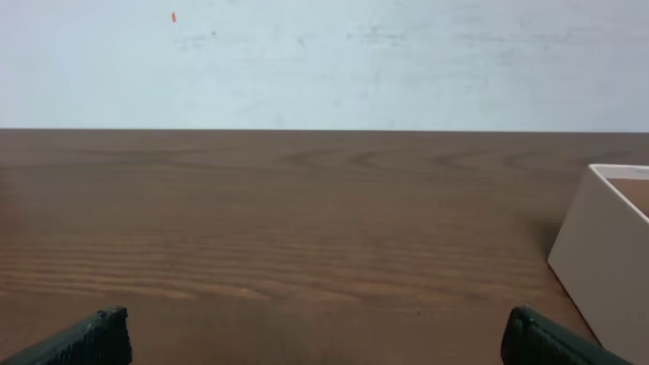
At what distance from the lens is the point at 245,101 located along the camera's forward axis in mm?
582

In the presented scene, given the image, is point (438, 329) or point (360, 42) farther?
point (360, 42)

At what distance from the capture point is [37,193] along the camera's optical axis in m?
0.443

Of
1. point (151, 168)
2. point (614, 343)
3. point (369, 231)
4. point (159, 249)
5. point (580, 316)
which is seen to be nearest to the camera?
point (614, 343)

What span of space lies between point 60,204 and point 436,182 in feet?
1.433

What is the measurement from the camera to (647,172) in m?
0.317

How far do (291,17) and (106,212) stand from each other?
334 millimetres

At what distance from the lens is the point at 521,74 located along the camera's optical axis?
56.5 centimetres

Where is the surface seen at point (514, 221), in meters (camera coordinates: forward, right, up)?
(0.419, 0.200, -0.041)

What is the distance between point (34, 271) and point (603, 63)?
0.727 metres

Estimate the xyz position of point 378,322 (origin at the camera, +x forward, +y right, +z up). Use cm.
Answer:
(30.0, 4.1, -10.8)

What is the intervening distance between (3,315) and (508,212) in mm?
479

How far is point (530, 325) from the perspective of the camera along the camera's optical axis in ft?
0.271

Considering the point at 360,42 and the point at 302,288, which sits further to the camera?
the point at 360,42

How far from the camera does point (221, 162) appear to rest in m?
0.519

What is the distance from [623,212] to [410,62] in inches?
13.83

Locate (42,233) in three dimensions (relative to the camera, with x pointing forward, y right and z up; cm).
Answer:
(38.2, -28.5, -5.1)

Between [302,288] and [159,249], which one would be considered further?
[159,249]

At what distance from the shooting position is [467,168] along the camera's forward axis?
1.701ft

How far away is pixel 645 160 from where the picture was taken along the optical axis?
0.545 metres

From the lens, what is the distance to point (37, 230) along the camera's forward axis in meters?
0.384

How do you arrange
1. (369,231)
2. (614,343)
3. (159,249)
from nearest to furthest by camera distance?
(614,343)
(159,249)
(369,231)

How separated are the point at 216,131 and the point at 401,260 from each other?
36.9 cm
